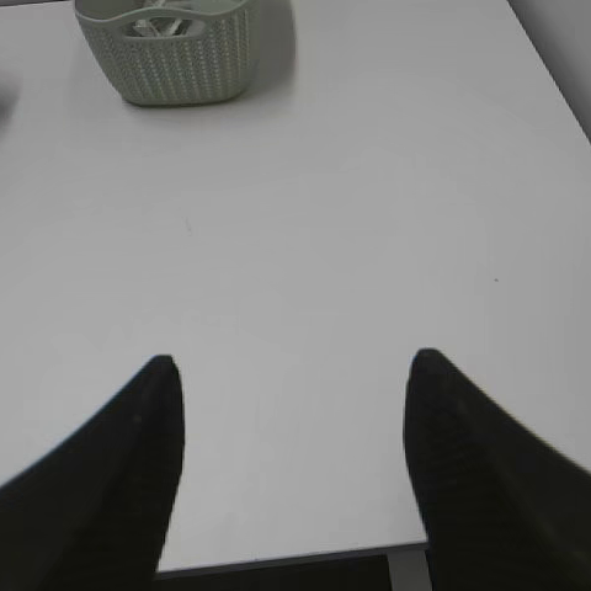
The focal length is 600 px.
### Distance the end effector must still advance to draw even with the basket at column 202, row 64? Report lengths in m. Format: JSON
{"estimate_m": 0.419}

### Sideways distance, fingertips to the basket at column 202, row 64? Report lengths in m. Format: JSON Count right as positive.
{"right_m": -0.068}

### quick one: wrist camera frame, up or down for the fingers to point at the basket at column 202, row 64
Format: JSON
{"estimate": "up"}

